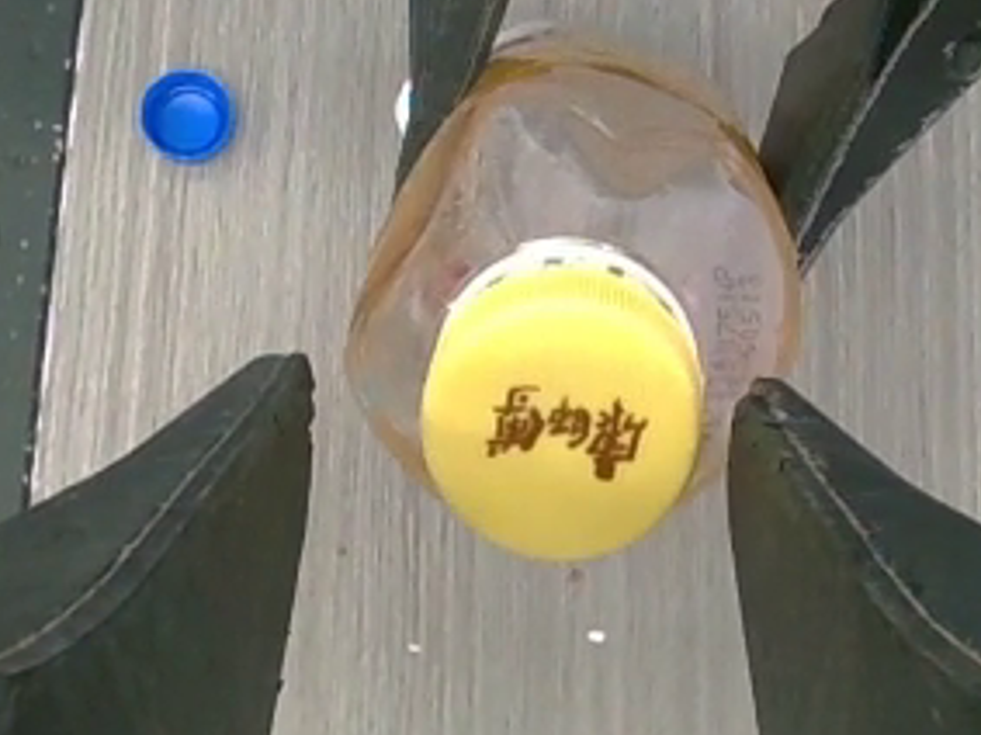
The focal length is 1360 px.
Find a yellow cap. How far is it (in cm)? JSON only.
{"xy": [559, 417], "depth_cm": 13.9}
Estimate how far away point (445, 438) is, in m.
0.141
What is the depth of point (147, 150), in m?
0.462
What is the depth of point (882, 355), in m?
0.496
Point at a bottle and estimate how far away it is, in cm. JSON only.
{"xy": [577, 303], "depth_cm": 13.7}
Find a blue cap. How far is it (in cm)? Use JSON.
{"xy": [192, 105], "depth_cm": 46.1}
